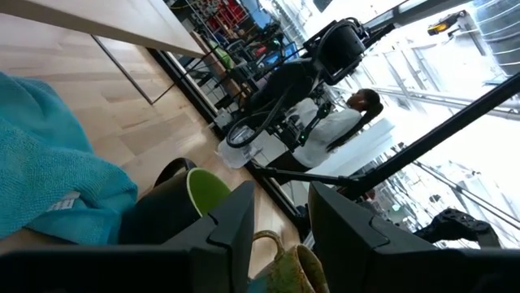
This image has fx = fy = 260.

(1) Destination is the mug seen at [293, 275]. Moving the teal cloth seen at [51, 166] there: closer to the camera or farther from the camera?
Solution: farther
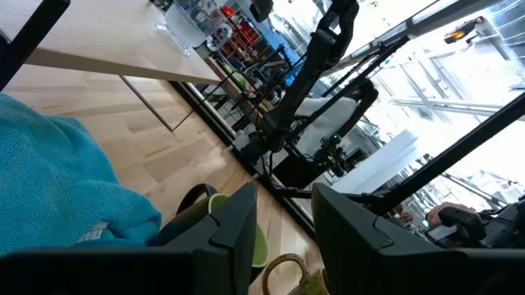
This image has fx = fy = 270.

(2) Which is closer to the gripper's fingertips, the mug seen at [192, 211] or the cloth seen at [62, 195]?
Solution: mug
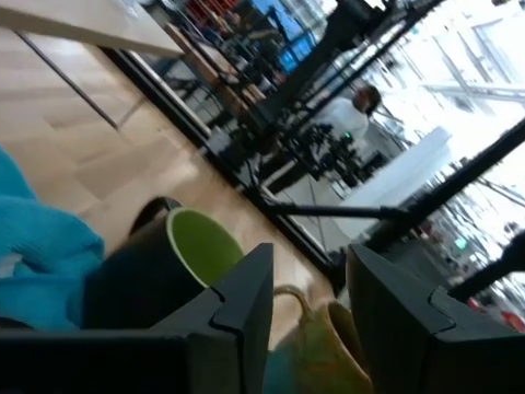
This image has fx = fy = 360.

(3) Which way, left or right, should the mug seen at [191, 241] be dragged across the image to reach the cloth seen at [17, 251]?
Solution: left
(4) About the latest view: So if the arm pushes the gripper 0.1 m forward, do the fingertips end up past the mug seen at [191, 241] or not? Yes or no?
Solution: No
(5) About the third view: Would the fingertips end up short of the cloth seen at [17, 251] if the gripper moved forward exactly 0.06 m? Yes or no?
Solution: Yes
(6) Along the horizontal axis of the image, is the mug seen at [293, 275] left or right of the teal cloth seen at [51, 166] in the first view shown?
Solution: right
